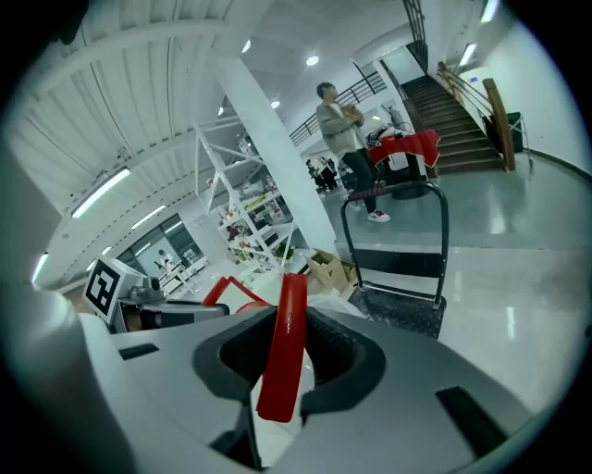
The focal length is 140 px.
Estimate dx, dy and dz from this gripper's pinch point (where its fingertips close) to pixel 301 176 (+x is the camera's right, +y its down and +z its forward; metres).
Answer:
(0.096, -0.641, 1.118)

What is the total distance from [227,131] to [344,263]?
5.711 feet

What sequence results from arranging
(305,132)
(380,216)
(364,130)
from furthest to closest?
(305,132), (364,130), (380,216)

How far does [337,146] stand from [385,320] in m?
1.533

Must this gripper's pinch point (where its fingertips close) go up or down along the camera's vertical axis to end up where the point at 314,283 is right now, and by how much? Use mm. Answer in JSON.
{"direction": "down", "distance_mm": 436}

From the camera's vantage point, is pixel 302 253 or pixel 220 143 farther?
pixel 302 253

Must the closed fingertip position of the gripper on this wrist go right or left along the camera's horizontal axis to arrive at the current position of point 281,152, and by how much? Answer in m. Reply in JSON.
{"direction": "left", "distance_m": 0.080}

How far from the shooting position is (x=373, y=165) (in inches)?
53.59

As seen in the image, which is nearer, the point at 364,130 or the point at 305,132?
the point at 364,130

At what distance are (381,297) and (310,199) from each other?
3.287ft

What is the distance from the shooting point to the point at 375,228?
137.3cm

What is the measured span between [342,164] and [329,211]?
3.887 feet

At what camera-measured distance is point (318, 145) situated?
702.3 centimetres

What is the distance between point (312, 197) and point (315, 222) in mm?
245

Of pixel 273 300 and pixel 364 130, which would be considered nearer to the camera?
pixel 273 300

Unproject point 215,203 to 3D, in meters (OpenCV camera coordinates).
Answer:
(-1.242, -0.595, 2.067)

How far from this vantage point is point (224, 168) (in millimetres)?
1058

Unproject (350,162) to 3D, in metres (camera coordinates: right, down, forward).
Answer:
(0.607, -0.800, 1.273)

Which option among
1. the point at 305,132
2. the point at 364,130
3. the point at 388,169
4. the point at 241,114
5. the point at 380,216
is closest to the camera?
the point at 241,114

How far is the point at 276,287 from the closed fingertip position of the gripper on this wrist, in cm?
123.3

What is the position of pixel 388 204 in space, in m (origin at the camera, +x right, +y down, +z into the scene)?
(1.346, -0.497, 1.687)

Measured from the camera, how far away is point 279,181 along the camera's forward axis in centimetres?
122.9

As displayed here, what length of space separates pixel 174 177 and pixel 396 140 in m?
4.634

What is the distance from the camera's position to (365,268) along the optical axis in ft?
2.522

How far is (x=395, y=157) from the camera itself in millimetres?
1918

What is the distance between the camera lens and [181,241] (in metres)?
4.822

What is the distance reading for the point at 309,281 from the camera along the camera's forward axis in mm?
1557
